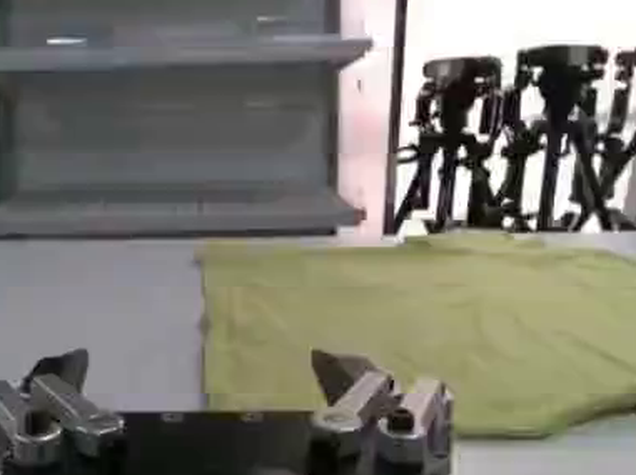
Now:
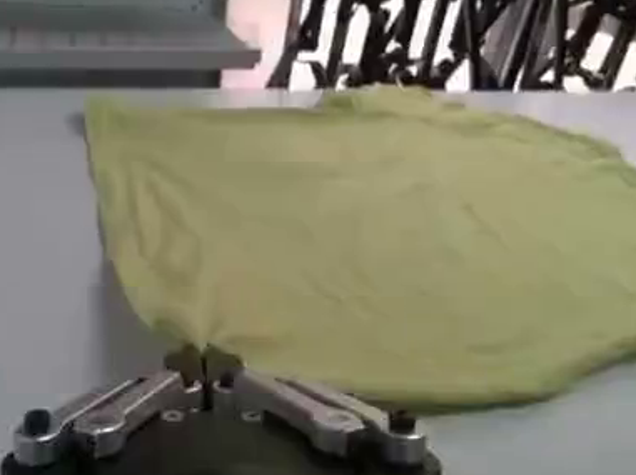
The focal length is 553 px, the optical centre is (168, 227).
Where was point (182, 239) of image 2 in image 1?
[266, 332]
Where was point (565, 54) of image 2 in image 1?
out of view
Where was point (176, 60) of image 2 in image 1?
[290, 221]
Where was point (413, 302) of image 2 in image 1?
[444, 375]
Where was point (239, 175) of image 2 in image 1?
[319, 294]
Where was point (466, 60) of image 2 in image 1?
[594, 211]
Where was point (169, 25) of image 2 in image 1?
[285, 193]
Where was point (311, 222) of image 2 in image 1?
[372, 324]
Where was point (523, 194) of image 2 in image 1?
[579, 308]
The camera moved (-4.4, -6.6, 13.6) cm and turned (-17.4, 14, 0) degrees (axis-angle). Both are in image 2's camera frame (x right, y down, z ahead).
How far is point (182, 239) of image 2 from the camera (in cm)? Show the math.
Same point in image 1: (266, 332)
Lens distortion: small
With the camera's turn undone = (266, 332) rotated by (17.4, -14, 0) degrees = (128, 161)
Shift in y = 161 - 239 = -78 px
Pixels from centre = 161 - 227 = -66 px
Depth = (focal length * move down - pixels from centre * move ahead) / shift = (553 * (-6.6) - (-66) * 13.6) / (-78) = (-3649.8 - (-897.6)) / (-78) = -2752.2 / (-78) = 35.3 cm
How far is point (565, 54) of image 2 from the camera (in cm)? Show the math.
Same point in image 1: out of view, so can't triangulate
Depth ~ 134.3 cm
